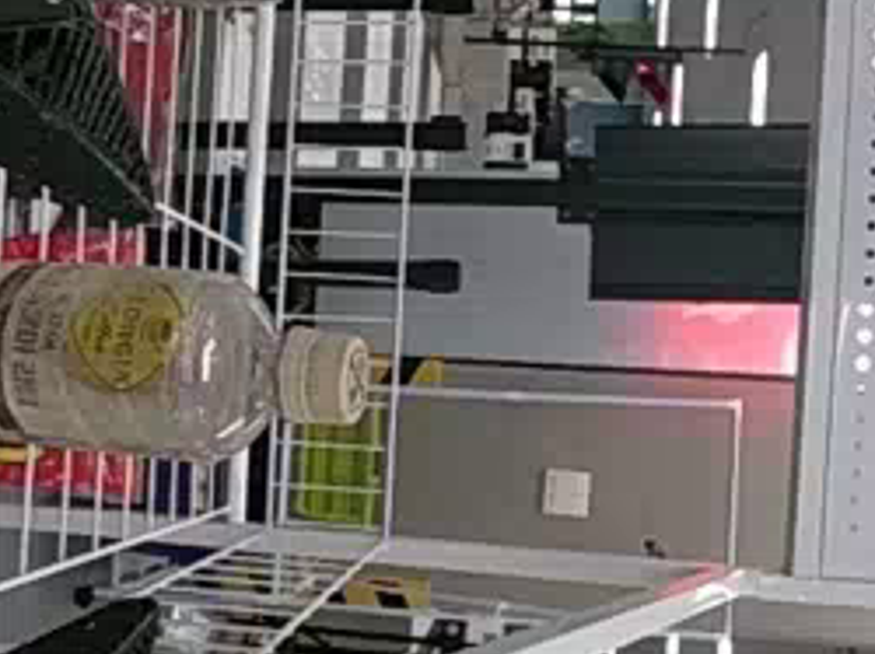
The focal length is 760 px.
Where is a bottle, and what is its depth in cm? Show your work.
Position in the image: (113, 358)
Edge pixels: (151, 452), (167, 271)
Span in pixels = sqrt((167 - 151)**2 + (452 - 271)**2) = 182 px
Real span ~ 5.7 cm
Distance from the camera = focal length * real span / span in pixels = 760 * 5.7 / 182 = 23.8 cm
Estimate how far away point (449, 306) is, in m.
2.154
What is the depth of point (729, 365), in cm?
205.0
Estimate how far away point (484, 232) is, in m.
2.150
